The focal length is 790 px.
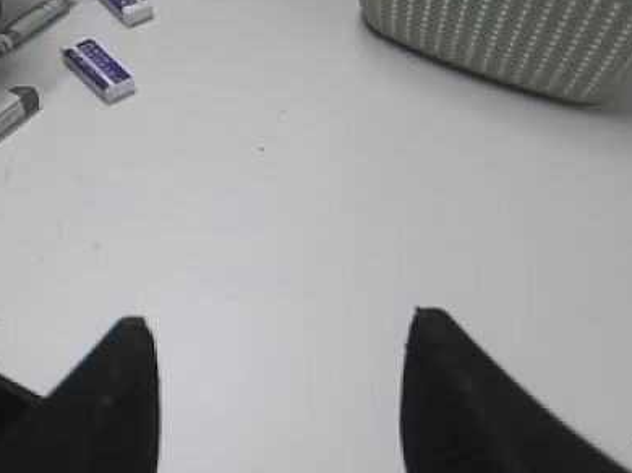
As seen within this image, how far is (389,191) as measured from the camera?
1.434 feet

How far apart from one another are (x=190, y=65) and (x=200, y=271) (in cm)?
15.3

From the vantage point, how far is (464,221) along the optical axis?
1.411 ft

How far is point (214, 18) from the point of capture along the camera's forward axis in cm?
51.3

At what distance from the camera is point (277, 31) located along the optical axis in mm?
511

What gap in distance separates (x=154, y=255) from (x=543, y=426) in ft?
1.075

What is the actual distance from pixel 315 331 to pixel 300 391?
0.032 m

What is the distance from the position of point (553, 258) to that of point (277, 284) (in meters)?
0.146

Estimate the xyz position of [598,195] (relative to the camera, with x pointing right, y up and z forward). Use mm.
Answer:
(158, 23, 450)

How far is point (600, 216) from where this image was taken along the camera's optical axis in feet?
1.445

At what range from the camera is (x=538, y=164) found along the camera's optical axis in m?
0.460

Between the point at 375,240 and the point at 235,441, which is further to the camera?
the point at 375,240

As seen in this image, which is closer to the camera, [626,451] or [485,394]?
[485,394]

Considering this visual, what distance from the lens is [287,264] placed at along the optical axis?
40.2cm

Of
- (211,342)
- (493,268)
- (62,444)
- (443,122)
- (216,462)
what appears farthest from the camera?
(443,122)

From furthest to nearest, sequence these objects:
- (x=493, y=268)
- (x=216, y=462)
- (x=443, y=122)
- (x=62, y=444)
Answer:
1. (x=443, y=122)
2. (x=493, y=268)
3. (x=216, y=462)
4. (x=62, y=444)

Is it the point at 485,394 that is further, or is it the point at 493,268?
the point at 493,268

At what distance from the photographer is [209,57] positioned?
1.607ft

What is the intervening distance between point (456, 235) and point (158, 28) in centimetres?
23.3

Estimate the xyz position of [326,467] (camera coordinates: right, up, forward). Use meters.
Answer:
(0.004, -0.098, 0.343)

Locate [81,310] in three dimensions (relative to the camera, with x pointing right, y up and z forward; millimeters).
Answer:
(-111, -35, 376)

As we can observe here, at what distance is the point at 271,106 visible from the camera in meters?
0.469

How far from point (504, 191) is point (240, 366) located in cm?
18.1
